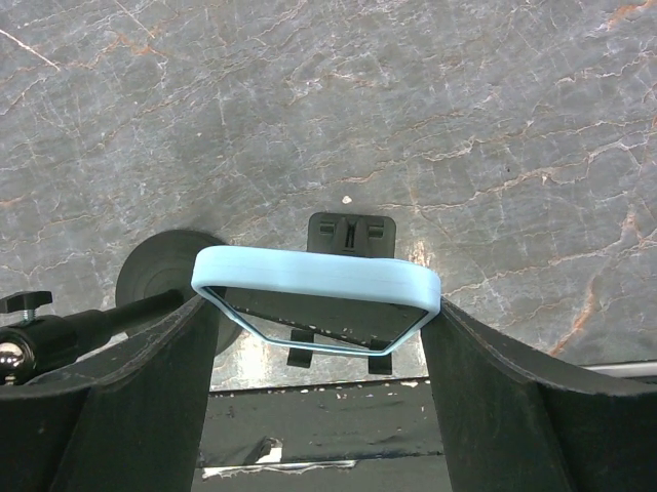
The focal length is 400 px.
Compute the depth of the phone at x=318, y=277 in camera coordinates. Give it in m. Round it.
0.11 m.
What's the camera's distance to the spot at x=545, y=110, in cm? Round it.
32 cm.
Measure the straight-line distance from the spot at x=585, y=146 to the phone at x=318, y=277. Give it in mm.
304 mm.
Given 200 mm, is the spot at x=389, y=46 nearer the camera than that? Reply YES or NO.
NO.
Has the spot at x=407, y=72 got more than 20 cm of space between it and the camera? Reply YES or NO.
YES.
